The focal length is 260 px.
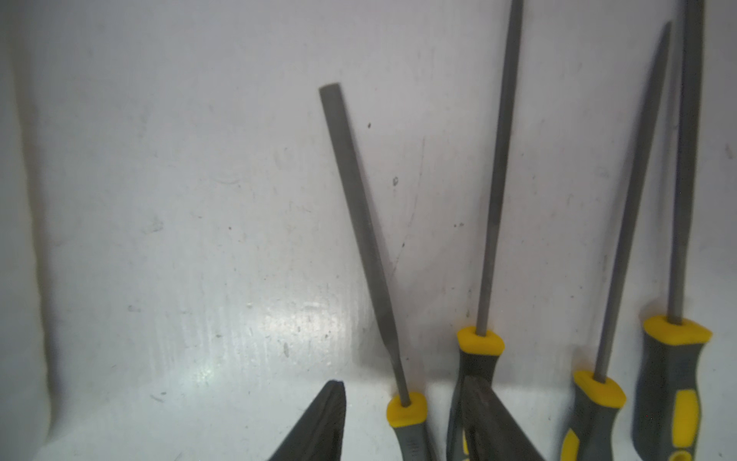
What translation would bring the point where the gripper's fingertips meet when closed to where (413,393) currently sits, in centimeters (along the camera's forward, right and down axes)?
(1.2, 1.5, 1.0)

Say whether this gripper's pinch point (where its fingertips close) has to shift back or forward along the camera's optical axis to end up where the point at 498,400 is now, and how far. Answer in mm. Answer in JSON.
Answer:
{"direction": "back", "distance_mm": 24}

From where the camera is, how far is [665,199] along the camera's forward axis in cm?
8.9

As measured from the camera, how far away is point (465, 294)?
0.325 ft

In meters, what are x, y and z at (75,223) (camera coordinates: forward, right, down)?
(0.099, -0.116, -0.005)

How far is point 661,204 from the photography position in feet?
0.29

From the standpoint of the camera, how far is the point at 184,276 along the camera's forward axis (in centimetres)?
10.2

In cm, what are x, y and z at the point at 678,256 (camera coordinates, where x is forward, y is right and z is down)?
(9.1, 10.6, 0.6)

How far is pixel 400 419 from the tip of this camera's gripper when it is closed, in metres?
0.02

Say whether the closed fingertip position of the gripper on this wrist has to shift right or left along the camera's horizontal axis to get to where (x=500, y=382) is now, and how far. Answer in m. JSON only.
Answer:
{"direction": "right", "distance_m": 0.050}

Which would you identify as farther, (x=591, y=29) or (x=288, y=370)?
(x=288, y=370)

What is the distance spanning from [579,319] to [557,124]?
0.223 feet

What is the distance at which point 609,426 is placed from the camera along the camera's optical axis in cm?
9.3

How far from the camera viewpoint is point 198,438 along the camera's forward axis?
0.12m

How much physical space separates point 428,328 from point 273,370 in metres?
0.07

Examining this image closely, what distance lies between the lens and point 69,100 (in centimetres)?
9.1

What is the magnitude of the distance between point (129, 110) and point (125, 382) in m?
0.10

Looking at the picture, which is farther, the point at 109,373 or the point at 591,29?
the point at 109,373

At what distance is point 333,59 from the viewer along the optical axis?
0.09m

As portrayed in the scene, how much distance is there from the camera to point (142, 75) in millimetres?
89

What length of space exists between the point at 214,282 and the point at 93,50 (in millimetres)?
84

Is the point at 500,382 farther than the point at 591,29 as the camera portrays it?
Yes

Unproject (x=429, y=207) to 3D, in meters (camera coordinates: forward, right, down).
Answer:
(0.094, 0.019, -0.010)

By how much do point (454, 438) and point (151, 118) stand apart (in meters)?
0.13

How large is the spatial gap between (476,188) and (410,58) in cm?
4.6
